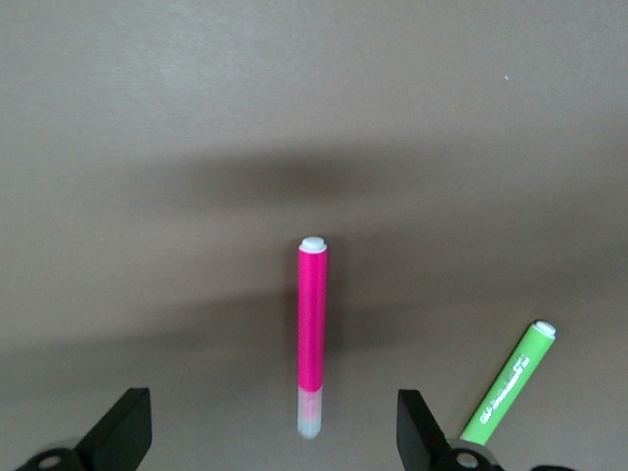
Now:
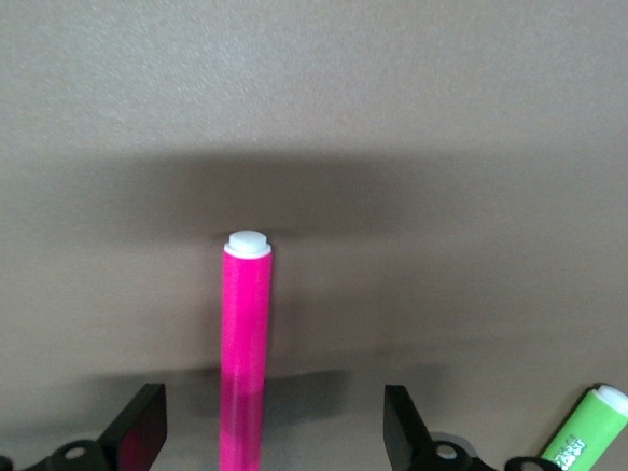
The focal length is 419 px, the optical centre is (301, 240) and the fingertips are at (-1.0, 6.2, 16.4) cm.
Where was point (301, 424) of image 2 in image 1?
[347, 352]
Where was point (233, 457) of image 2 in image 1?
[307, 372]
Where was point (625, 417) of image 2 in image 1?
[551, 339]
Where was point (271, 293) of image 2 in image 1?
[328, 275]
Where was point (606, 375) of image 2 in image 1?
[541, 313]
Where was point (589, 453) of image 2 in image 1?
[530, 364]
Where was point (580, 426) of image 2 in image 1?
[525, 349]
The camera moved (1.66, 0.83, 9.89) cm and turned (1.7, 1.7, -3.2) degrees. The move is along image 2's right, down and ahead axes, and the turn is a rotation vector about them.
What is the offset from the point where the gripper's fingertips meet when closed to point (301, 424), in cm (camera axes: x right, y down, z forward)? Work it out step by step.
In image 1: (347, 352)
Lens distortion: small
Without the rotation = (347, 352) rotated by (-1.7, -1.7, 3.2) degrees = (328, 367)
Shift in y = 367 - 424 = -57 px
Pixels from centre = 367 - 240 = 127 px
Depth = (focal length * move down - pixels from centre * move ahead) / shift = (419 * 0.83 - 127 * 9.89) / (-57) = (347.77 - 1256.03) / (-57) = -908.26 / (-57) = 15.9 cm
Right of the camera = (x - centre x) * depth / focal length = (301 - 301) * 15.9 / 419 = 0.0 cm
Down from the camera = (y - centre y) * depth / focal length = (424 - 240) * 15.9 / 419 = 7.0 cm
From the fingertips = (right, down, depth) - fingertips = (0.0, 7.0, 15.9) - (-1.0, 6.2, 16.4) = (1.0, 0.8, -0.5) cm
Would the fingertips close on that exact spot? yes
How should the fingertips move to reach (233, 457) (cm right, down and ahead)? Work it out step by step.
In image 1: (307, 372)
Lens distortion: small
Without the rotation = (307, 372) rotated by (-1.7, -1.7, 3.2) degrees = (287, 386)
Shift in y = 386 - 457 = -71 px
Pixels from centre = 386 - 240 = 146 px
Depth = (focal length * move down - pixels from centre * move ahead) / shift = (419 * 0.83 - 146 * 9.89) / (-71) = (347.77 - 1443.94) / (-71) = -1096.17 / (-71) = 15.4 cm
Right of the camera = (x - centre x) * depth / focal length = (233 - 301) * 15.4 / 419 = -2.5 cm
Down from the camera = (y - centre y) * depth / focal length = (457 - 240) * 15.4 / 419 = 8.0 cm
From the fingertips = (right, down, depth) - fingertips = (-2.5, 8.0, 15.4) - (-1.0, 6.2, 16.4) = (-1.5, 1.8, -1.0) cm
Would the fingertips close on that exact spot? maybe
